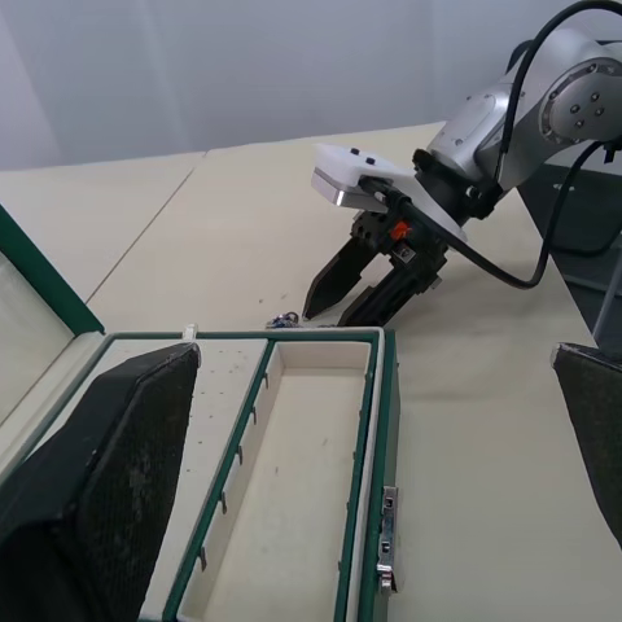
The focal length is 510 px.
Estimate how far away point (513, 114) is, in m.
0.285
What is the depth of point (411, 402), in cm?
29.7
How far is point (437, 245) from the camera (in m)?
0.304
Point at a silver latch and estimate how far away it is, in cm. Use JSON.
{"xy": [388, 556], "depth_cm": 17.4}
